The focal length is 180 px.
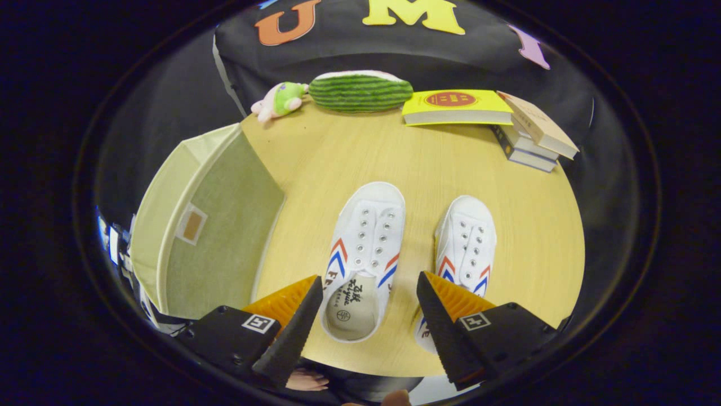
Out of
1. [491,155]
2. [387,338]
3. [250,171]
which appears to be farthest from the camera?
[491,155]

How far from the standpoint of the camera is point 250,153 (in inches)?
7.67

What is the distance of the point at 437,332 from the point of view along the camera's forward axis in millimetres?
74

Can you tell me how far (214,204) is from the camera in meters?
0.151

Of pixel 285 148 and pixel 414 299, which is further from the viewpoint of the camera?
pixel 285 148

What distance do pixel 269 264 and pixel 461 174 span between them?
37.0 cm

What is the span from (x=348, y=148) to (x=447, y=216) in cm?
25.7

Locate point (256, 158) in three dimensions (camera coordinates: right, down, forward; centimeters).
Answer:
(-15.1, -7.4, 21.0)

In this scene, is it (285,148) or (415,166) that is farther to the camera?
(285,148)

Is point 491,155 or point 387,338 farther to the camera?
point 491,155

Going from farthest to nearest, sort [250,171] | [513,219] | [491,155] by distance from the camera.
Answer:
[491,155] → [513,219] → [250,171]

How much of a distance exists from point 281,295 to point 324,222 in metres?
0.170

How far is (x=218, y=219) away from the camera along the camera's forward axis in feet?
0.521

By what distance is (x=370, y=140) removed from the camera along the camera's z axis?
1.247 feet

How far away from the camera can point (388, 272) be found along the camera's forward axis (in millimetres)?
176

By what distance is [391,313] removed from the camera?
0.185 metres

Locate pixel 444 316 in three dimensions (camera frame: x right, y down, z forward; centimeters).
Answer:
(4.6, 7.4, 7.9)

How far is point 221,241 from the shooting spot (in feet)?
0.538

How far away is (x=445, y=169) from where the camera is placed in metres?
0.311

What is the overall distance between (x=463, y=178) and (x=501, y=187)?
86 millimetres

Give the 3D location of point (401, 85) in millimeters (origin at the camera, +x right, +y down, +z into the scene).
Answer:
(93, -356, 367)

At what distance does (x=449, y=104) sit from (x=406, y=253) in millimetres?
400

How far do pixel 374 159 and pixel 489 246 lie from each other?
262mm
